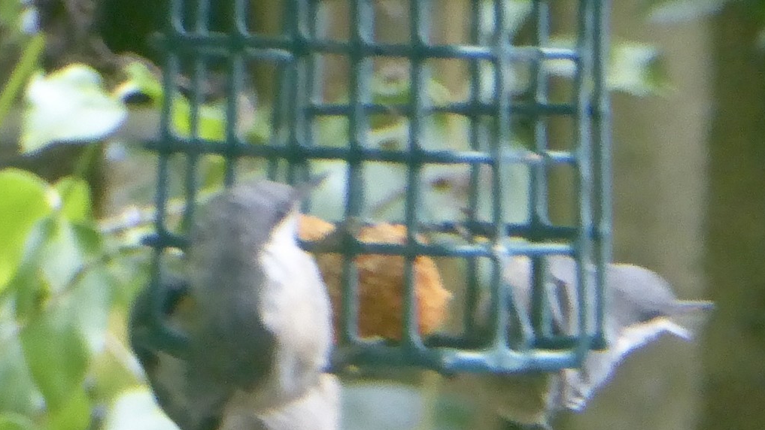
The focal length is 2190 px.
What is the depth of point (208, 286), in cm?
50.8
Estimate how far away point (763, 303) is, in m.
0.862
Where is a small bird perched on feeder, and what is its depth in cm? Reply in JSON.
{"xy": [257, 359], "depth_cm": 50.5}
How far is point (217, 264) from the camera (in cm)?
50.8
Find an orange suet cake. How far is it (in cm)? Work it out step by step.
Pixel: (380, 281)
Opposite edges: (302, 225), (442, 323)
Apparent size = √((442 − 302)² + (323 − 225)²) = 171 px
Physical size ≈ 4.4 cm
Depth = focal length × physical size / apparent size = 2190 × 4.4 / 171 = 56.4 cm
